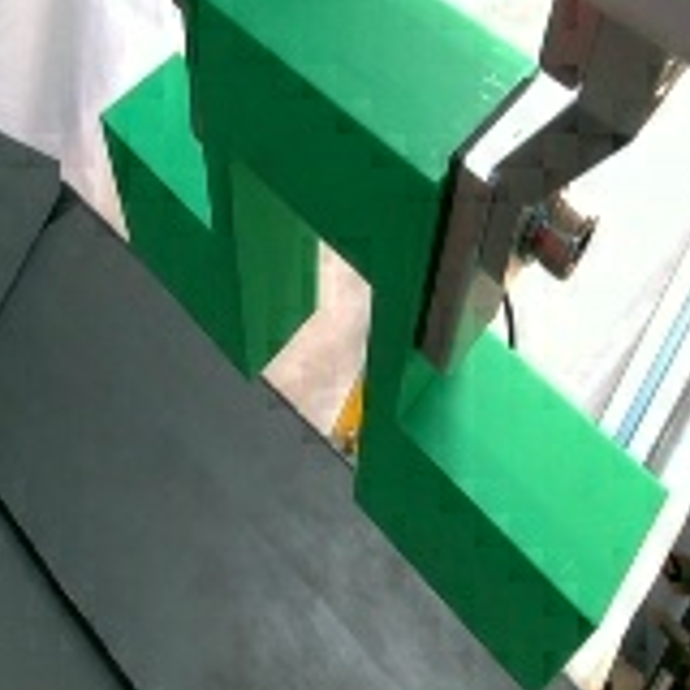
Q1. Does pixel (454, 312) fall at a range of less than 20 cm from the camera? True or false?
A1. true

Q2. Depth of pixel (97, 144) from the viewer? In centimeters, please. No need to be exact.
A2. Somewhere near 72 cm.

Q3. how about pixel (295, 523), is it farther than 80 cm from the camera
True or false?
A3. false

Q4. Between pixel (450, 321) and pixel (6, 532), what's the distance? In centimeters, please. No need to be exact.
A4. I get 46 cm.

Q5. Give the depth of pixel (6, 532) relative to the camera. In centimeters, please. No need to be exact.
A5. That's 47 cm.

Q6. Camera-to-pixel (450, 321) range? In centimeters, please. No need to be exact.
A6. 12 cm, roughly.

Q7. Which is farther away in this picture, pixel (256, 610) or pixel (178, 75)?
A7. Farther: pixel (256, 610)

